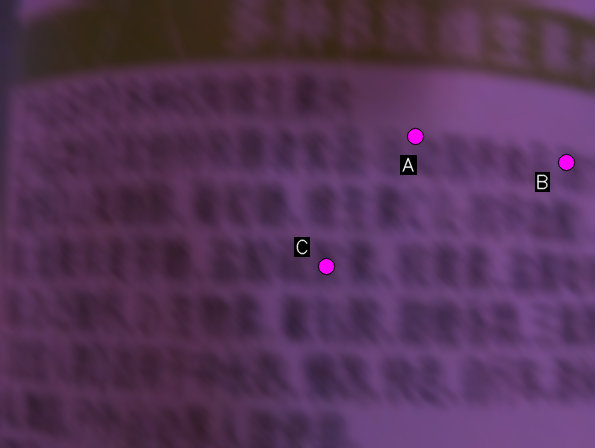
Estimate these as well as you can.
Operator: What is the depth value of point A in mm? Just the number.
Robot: 46
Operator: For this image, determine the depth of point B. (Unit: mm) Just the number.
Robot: 49
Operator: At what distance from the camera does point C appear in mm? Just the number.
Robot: 44
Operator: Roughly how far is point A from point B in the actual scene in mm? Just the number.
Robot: 11
